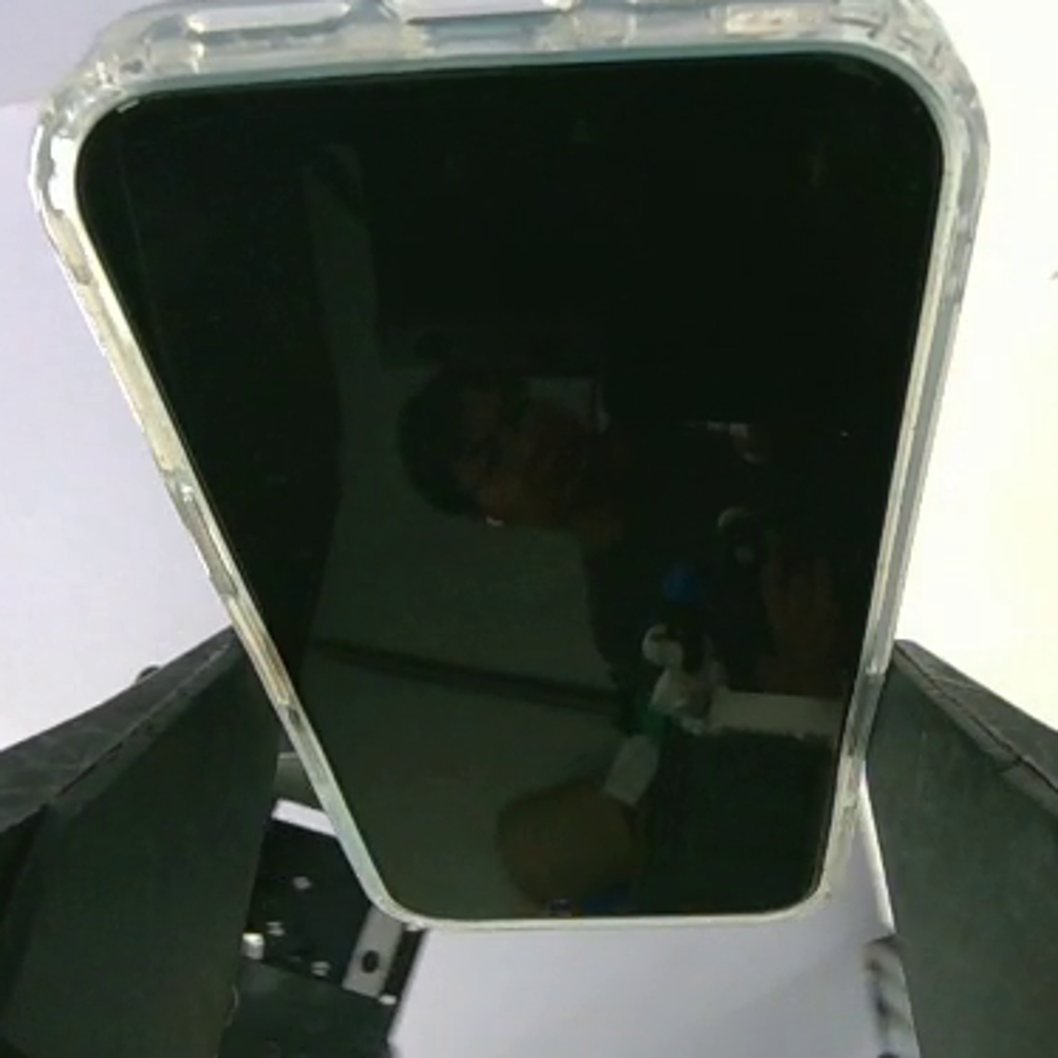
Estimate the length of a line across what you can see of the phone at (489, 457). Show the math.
Real size ≈ 7.3 cm
Edge pixels: (164, 479), (929, 429)
Size in the image = √((929 - 164)² + (479 - 429)²) = 767 px
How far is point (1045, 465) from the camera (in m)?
0.458
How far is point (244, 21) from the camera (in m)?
0.080
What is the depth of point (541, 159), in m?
0.083
